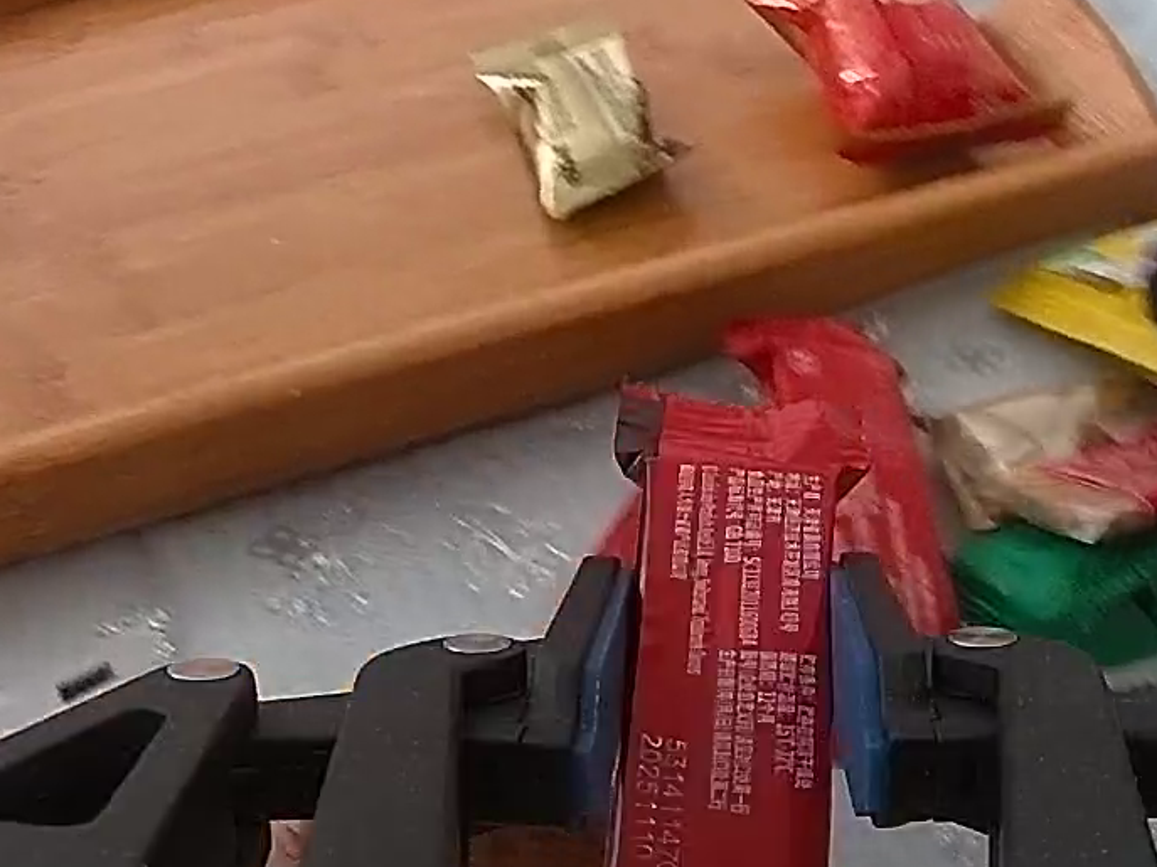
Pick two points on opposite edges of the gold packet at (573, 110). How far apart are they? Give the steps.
Actual size ≈ 3.5 cm
Endpoints: (518, 137), (639, 80)
Apparent size = √((639 − 518)² + (137 − 80)²) = 134 px
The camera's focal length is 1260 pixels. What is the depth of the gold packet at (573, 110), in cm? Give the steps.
Depth = focal length × actual size ÷ apparent size = 1260 × 3.5 ÷ 134 = 32.9 cm
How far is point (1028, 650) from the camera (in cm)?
10.1
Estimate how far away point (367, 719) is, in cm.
8.7
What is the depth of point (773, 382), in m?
0.245
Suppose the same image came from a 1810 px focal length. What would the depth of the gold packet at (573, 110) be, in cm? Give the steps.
Depth = focal length × actual size ÷ apparent size = 1810 × 3.5 ÷ 134 = 47.3 cm
